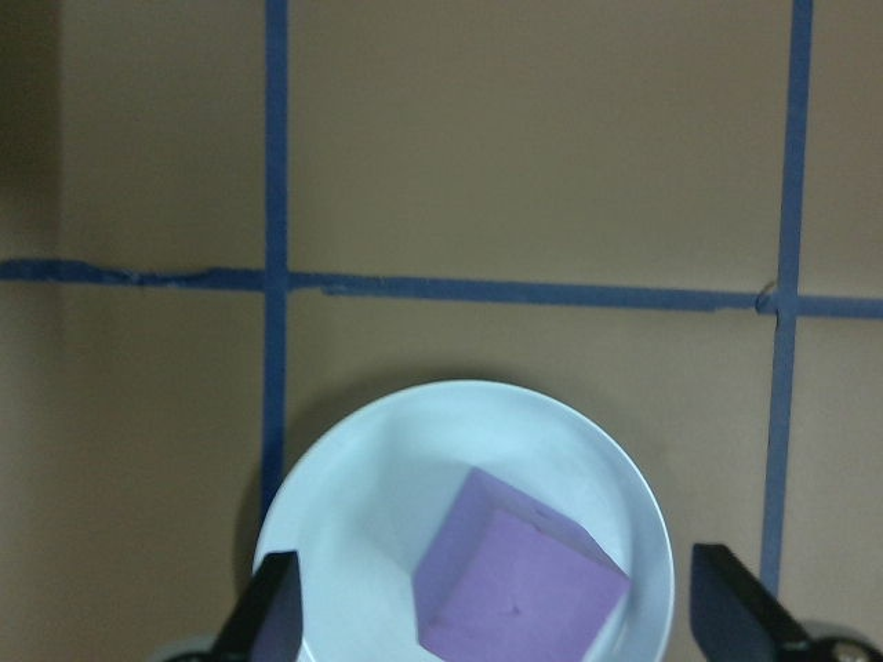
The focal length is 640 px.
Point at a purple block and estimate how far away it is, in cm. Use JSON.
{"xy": [516, 585], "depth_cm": 24.5}
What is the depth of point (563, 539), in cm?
25.2
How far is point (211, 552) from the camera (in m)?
0.294
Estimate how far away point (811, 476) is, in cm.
30.7
